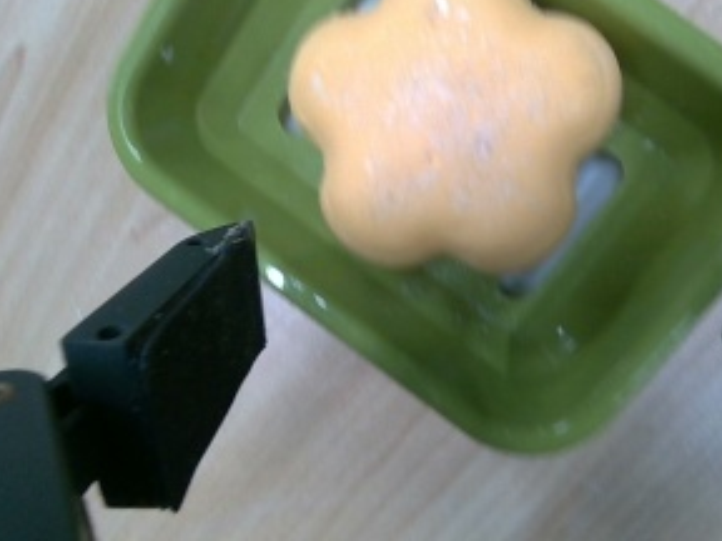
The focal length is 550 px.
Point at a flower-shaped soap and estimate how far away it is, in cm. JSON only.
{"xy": [455, 91], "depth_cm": 9.6}
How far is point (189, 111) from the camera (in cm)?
12.6
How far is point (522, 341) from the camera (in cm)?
13.2
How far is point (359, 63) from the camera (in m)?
0.099
